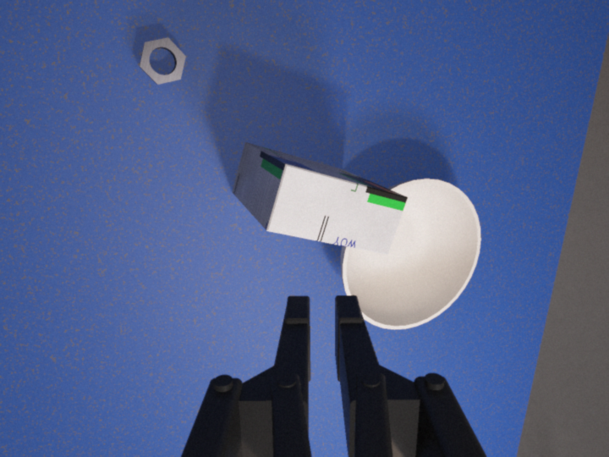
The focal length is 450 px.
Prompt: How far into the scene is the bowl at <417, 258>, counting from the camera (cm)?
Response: Its depth is about 42 cm.

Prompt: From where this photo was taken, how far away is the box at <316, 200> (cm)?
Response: Depth: 26 cm.

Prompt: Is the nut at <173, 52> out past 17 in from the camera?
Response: No

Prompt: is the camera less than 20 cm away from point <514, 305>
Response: No

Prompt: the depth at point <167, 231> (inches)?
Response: Maybe 13 in.

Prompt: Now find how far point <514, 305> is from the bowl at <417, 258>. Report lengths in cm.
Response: Looks like 16 cm.

